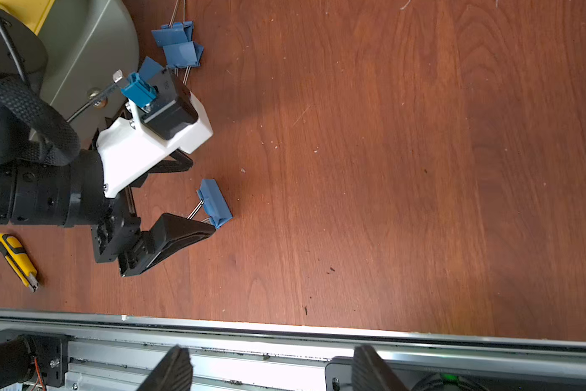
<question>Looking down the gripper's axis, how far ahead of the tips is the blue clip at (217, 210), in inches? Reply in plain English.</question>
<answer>Only counting the approach direction, the blue clip at (217, 210) is forward of the fingertip plane by 8.6 in.</answer>
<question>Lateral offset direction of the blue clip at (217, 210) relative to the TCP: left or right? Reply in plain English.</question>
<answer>Relative to my fingers, the blue clip at (217, 210) is on my left.</answer>
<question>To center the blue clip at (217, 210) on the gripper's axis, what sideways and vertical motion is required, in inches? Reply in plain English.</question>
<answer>The in-plane displacement from the gripper axis to the blue clip at (217, 210) amounts to 2.6 in to the left and 2.4 in down.</answer>
